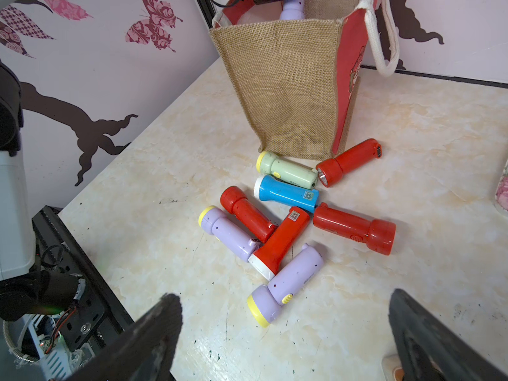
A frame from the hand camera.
Query: Someone sees this photo reflected in a mirror. Which half, right or left, should they look at to find the red flashlight at column 376, row 232?
Result: left
Query: Suppose the lilac flashlight at column 270, row 297 is moved to where the red flashlight at column 376, row 232 now sits. Which way does it go in the image, right or left?
Result: right
Query: If the photo is cropped starting at the upper edge, would the pale green flashlight at column 293, row 173 be removed before the red flashlight at column 376, row 232?
Result: yes
